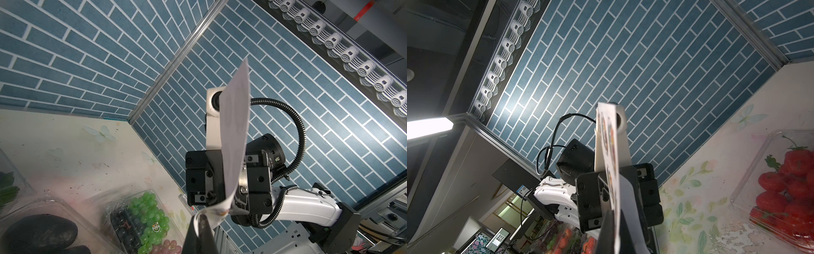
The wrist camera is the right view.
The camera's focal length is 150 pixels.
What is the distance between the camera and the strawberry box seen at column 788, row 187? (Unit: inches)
10.4 inches
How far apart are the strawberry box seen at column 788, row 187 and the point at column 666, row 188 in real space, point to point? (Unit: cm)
41.3 centimetres
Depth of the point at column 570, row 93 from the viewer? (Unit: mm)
684 millimetres
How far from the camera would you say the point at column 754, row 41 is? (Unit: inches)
21.5 inches
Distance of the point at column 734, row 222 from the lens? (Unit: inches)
13.8 inches
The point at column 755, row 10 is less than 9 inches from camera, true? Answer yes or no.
No
